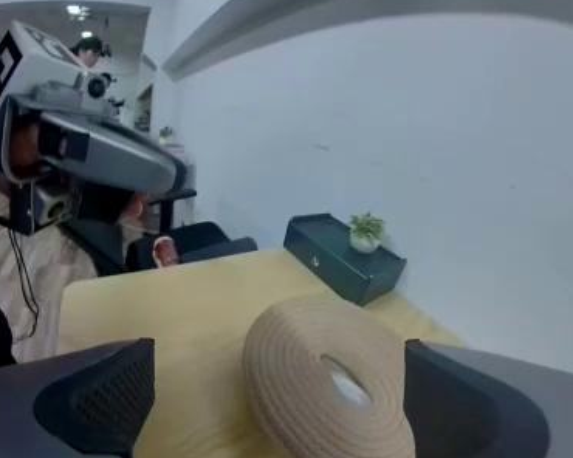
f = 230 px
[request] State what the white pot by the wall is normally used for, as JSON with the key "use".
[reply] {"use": "holding a plant"}
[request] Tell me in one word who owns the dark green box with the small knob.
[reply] Unknown
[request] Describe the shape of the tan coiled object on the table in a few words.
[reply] Rounded oval with concentric rings
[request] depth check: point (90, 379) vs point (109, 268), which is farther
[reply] Point (109, 268)
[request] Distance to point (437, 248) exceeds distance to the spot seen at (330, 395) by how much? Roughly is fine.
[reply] 225 mm
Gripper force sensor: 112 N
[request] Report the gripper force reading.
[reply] The gripper force sensor reads 112 N.
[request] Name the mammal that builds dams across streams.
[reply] The beaver is the mammal that builds dams across streams.
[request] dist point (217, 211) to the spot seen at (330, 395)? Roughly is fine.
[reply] 1118 mm
